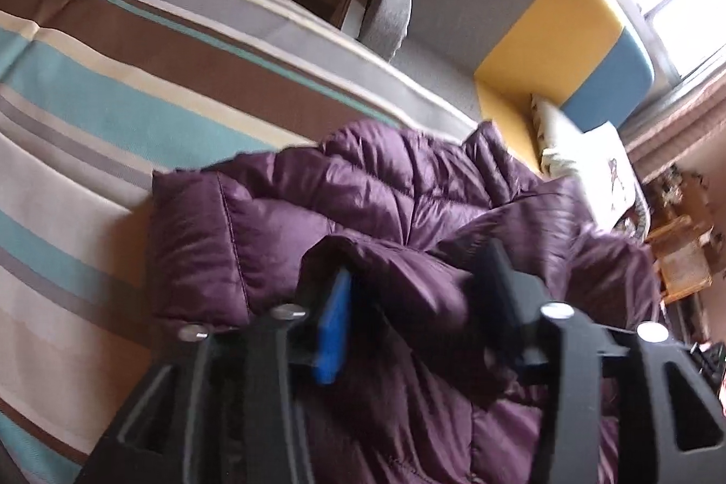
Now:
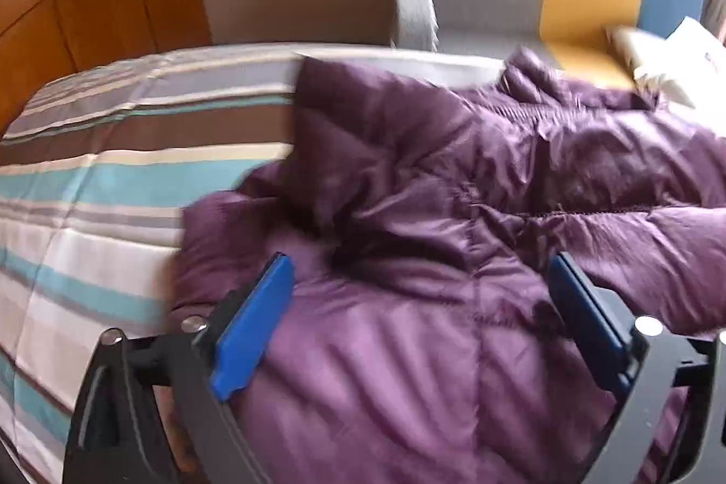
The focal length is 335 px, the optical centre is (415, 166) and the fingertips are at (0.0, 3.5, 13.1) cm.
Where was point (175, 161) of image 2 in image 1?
[140, 89]
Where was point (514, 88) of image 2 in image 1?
[480, 160]
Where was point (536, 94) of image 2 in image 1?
[495, 173]
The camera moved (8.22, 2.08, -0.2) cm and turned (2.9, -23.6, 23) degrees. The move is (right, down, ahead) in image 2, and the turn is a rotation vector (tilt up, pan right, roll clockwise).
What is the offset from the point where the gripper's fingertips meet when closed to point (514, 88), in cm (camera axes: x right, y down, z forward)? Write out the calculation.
Match in image 1: (480, 160)
Lens distortion: small
With the camera's turn undone = (480, 160) rotated by (-2.9, 23.6, -23) degrees = (635, 117)
Disparity in x = 635 - 514 = 121 px
Pixels from centre = 635 - 415 = 220 px
Depth = (focal length × move right - pixels from centre × move ahead) / disparity = (335 × 8.22 - 220 × (-0.2)) / 121 = (2753.7 - (-44)) / 121 = 2797.7 / 121 = 23.1 cm
Right of the camera ≈ 7.2 cm
Down from the camera ≈ -5.7 cm
Offset = (right, down, depth) - fingertips = (7.2, -5.7, 23.1) - (0.0, 3.5, 13.1) = (7.2, -9.2, 10.0) cm
Between the fingers? no
